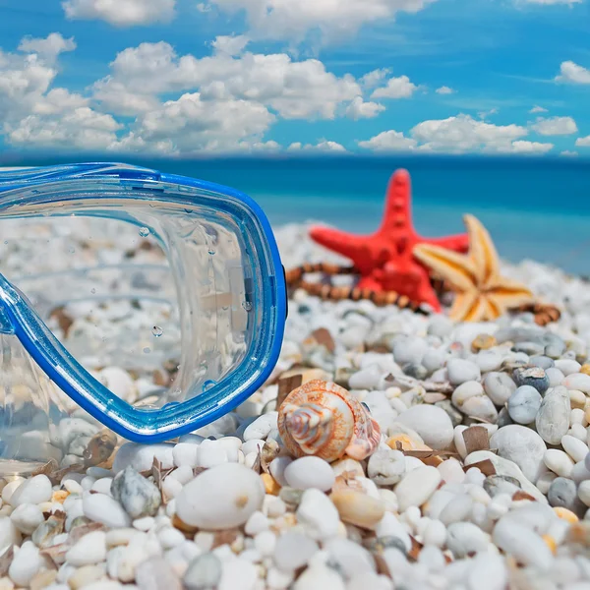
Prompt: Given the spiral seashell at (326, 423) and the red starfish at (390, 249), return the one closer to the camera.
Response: the spiral seashell

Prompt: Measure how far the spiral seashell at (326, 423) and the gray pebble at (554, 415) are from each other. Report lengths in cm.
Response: 8.7 cm

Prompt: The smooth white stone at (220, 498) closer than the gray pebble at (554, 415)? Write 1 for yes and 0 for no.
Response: 1

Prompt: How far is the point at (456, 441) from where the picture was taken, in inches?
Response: 13.1 in

